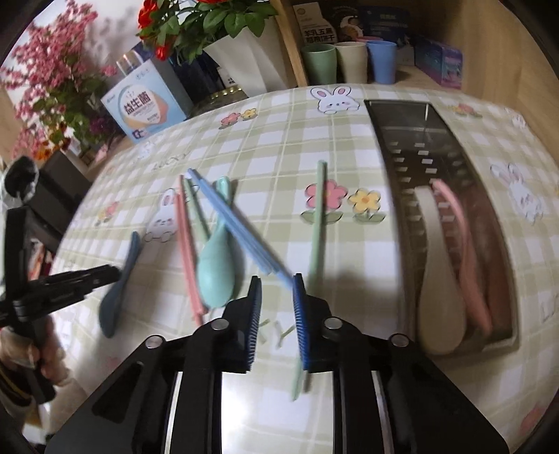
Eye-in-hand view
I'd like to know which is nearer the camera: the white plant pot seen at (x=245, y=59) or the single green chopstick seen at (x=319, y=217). single green chopstick
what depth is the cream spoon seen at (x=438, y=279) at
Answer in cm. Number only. 11.6
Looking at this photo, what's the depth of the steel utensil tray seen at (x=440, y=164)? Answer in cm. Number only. 18.3
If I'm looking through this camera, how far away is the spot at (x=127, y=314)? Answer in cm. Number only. 19.6
